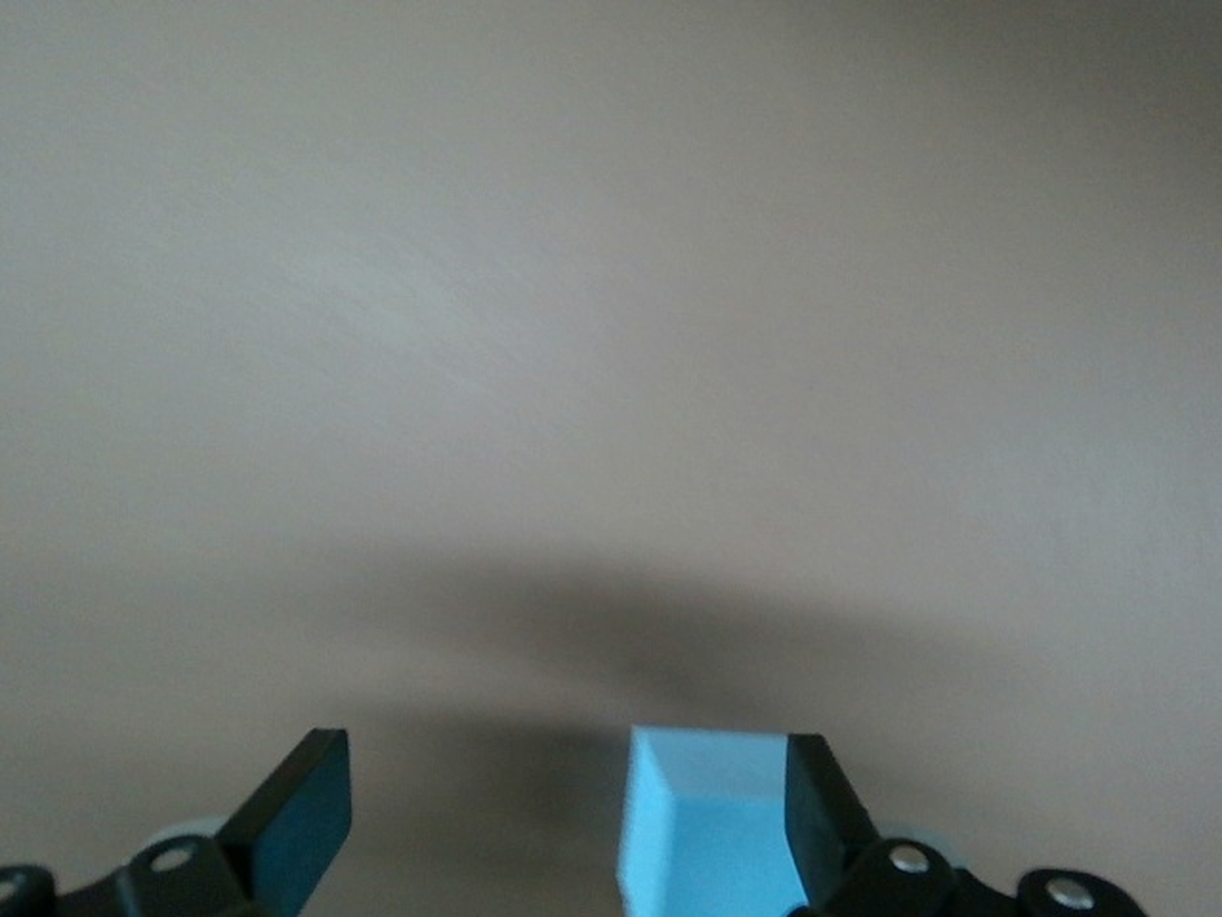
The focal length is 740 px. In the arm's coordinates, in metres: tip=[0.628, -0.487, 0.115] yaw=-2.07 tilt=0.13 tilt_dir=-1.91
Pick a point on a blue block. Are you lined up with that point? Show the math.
Blue block: at (701, 845)
Spot straight below the gripper: (550, 609)
Gap right in the picture ≈ 0.034 m
Gap up in the picture ≈ -0.036 m
Picture right, in the arm's axes = (cos(yaw), sin(yaw)) = (cos(-2.07), sin(-2.07)) = (-0.479, -0.878)
Picture up, in the arm's axes = (-sin(yaw), cos(yaw)) = (0.878, -0.479)
Move = gap right × picture right + gap up × picture up = 0.034 × (-0.479, -0.878) + (-0.036) × (0.878, -0.479) = (-0.048, -0.013) m
Target = tip + move = (0.628, -0.487) + (-0.048, -0.013) = (0.580, -0.500) m
Length of the move = √((-0.048)² + (-0.013)²) = 0.050 m
Lined up (within 0.02 m)? 0.050 ≥ 0.02, so no
